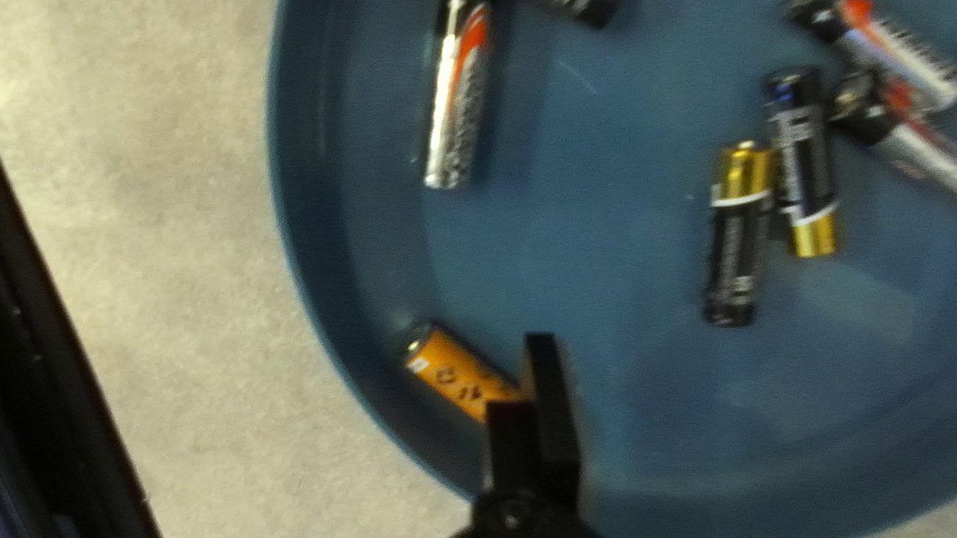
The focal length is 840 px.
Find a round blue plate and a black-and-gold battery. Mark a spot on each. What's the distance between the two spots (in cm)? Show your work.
Round blue plate: at (791, 430), depth ≈ 26.1 cm
Black-and-gold battery: at (743, 185), depth ≈ 21.6 cm
Difference across the image ≈ 7.6 cm
Depth difference = 26.1 − 21.6 = 4.5 cm
Total distance = √(difference across the image² + depth difference²) = √(7.6² + 4.5²) = 8.8 cm
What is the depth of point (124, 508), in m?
0.25
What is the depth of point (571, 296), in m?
0.23
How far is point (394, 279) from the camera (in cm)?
22.6
